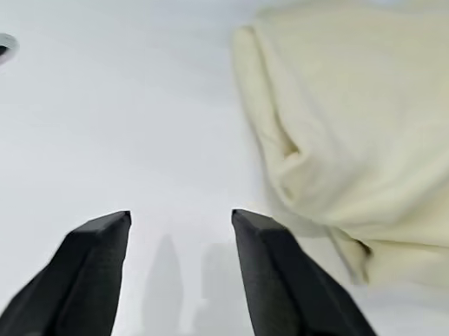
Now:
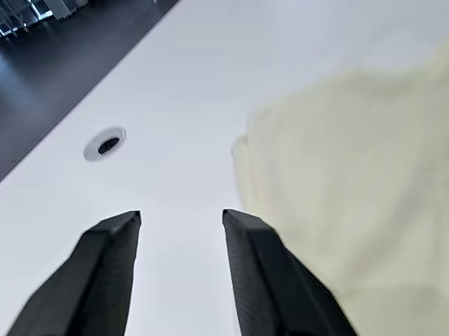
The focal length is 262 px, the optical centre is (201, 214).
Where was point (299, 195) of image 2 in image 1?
[231, 133]
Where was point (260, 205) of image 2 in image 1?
[192, 140]
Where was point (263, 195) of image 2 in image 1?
[195, 130]
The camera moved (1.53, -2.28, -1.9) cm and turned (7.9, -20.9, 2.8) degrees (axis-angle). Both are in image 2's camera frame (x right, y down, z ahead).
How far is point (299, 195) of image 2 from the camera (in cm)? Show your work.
In image 1: (231, 133)
Lens distortion: small
With the camera's turn undone = (231, 133) rotated by (-7.9, 20.9, -2.8) degrees = (330, 161)
Disparity in y = 161 - 195 = -34 px
Pixels from centre = 161 - 214 = -53 px
Depth = (focal length × move down - pixels from centre × move ahead) / disparity = (262 × (-2.28) - (-53) × (-1.9)) / (-34) = (-597.36 - 100.7) / (-34) = -698.06 / (-34) = 20.5 cm
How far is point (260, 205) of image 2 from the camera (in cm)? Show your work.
In image 1: (192, 140)
Lens distortion: small
With the camera's turn undone = (192, 140) rotated by (-7.9, 20.9, -2.8) degrees = (287, 173)
Disparity in y = 173 - 205 = -32 px
Pixels from centre = 173 - 214 = -41 px
Depth = (focal length × move down - pixels from centre × move ahead) / disparity = (262 × (-2.28) - (-41) × (-1.9)) / (-32) = (-597.36 - 77.9) / (-32) = -675.26 / (-32) = 21.1 cm
